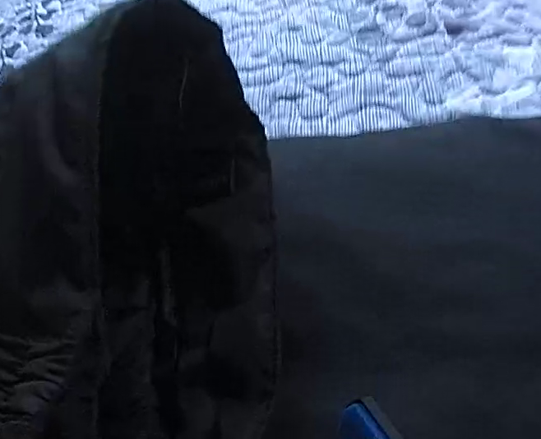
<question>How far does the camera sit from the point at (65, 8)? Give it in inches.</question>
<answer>19.6</answer>
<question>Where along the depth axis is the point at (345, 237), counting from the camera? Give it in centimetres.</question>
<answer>18.4</answer>
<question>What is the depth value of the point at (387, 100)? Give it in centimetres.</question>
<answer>28.8</answer>
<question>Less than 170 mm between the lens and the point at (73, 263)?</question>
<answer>Yes.</answer>
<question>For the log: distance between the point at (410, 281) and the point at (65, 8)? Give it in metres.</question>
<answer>0.498</answer>
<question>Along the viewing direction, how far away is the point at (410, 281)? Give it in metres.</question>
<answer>0.169</answer>
